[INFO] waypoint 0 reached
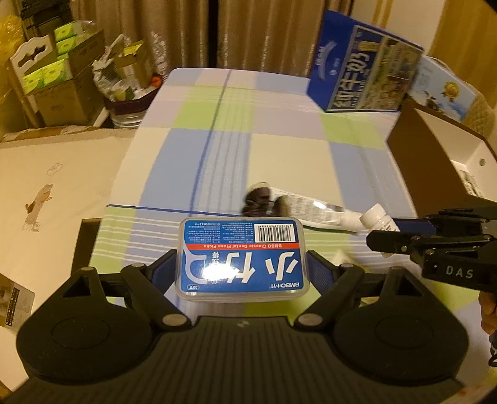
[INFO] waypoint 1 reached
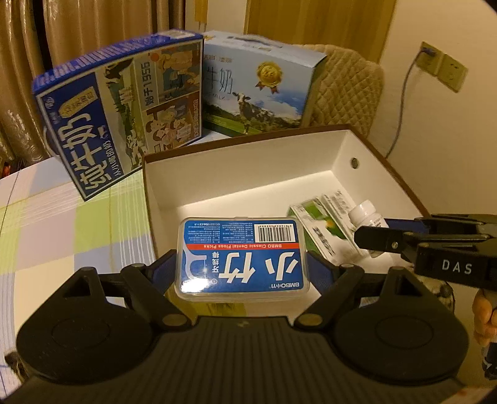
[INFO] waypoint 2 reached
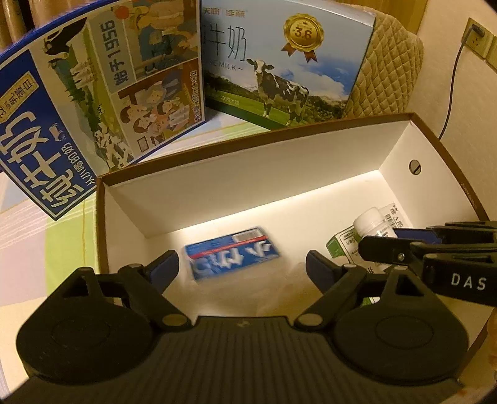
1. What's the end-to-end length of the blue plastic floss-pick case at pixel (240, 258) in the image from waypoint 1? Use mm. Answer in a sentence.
It's about 80 millimeters long.
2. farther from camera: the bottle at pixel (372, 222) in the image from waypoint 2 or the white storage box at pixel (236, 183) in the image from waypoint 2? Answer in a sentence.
The white storage box sits farther back.
